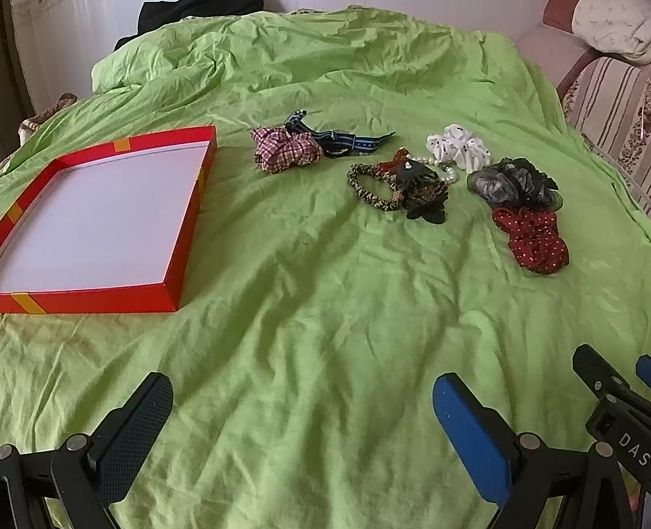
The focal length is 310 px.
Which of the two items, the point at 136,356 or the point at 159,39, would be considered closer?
the point at 136,356

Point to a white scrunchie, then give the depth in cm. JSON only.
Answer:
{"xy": [456, 147], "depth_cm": 34.0}

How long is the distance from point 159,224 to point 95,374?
147 mm

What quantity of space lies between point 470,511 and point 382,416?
0.078 meters

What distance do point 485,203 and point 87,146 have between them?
0.599 meters

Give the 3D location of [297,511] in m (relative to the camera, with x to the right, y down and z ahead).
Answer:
(-0.011, 0.117, 0.112)

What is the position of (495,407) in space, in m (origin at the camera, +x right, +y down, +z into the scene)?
(0.102, 0.081, 0.147)

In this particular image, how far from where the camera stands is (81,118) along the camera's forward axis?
1.429ft

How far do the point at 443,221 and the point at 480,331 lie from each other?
0.118 meters

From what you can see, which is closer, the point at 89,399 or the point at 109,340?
the point at 89,399

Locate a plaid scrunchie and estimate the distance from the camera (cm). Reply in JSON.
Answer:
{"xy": [286, 150], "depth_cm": 29.1}

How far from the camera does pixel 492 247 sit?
260mm

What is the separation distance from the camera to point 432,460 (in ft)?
0.433

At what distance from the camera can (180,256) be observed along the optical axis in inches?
8.01

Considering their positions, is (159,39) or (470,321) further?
(159,39)

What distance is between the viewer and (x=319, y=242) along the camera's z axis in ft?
0.783

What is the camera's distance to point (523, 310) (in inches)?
7.91

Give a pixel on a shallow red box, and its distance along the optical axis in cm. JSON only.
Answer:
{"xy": [176, 251], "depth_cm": 19.6}

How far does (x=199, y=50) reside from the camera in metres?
0.514

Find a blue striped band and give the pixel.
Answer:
(341,142)

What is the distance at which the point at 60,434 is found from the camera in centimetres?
10.8
